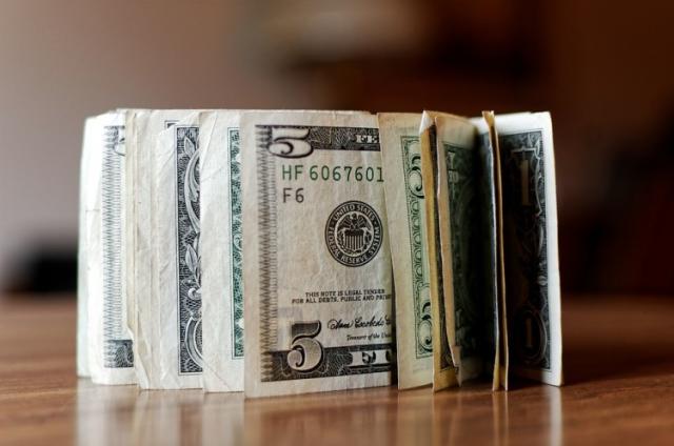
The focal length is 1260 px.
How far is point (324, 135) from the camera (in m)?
0.31
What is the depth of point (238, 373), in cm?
30.3
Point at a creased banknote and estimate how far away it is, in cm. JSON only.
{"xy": [315, 255], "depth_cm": 30.4}
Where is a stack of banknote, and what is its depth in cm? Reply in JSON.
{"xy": [318, 252], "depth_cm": 30.5}
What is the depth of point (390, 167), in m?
0.31
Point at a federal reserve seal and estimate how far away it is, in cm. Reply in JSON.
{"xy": [353, 234], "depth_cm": 30.8}
